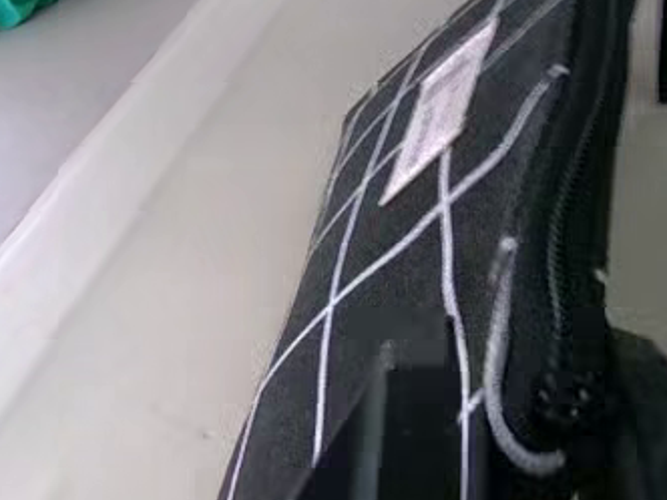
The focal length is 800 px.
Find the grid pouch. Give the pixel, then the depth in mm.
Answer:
[465,207], 128 mm

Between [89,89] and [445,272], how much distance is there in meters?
0.279

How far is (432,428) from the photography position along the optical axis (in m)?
0.077

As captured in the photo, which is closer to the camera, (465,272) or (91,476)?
(465,272)

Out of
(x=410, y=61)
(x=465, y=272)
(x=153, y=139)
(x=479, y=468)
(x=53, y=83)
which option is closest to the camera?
(x=479, y=468)

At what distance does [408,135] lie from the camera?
17.8cm

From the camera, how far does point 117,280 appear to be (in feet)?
0.801

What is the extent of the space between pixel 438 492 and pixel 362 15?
29.3cm

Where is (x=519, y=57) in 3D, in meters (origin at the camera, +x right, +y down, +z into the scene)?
(0.034, -0.035, 0.143)

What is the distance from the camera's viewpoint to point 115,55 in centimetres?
38.4

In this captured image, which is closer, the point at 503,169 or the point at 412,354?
the point at 412,354

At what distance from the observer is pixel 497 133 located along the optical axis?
13.1 cm

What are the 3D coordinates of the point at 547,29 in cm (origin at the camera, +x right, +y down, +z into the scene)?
(3.8, -3.9, 13.9)

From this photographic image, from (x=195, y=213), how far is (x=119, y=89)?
11.8 cm

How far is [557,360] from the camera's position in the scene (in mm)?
77

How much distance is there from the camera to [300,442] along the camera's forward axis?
13.3cm

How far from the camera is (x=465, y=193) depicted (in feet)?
0.426
